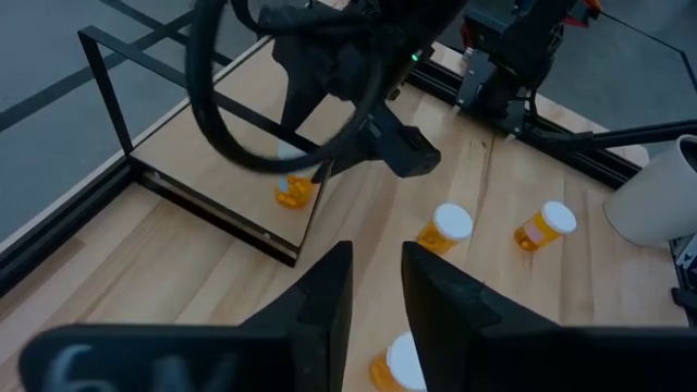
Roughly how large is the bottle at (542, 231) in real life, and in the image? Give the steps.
True size ≈ 7.7 cm
Endpoints: (523, 248), (568, 209)
Size in the image = √((568 - 523)² + (248 - 209)²) = 60 px
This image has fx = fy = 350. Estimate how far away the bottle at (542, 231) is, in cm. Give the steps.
Depth = focal length · true size / size in the image = 350 · 7.7 / 60 = 44.9 cm
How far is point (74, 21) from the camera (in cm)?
166.2
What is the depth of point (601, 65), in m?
3.04
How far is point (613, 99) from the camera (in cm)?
273.6
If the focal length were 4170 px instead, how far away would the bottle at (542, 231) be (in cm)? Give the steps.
Depth = focal length · true size / size in the image = 4170 · 7.7 / 60 = 535.1 cm
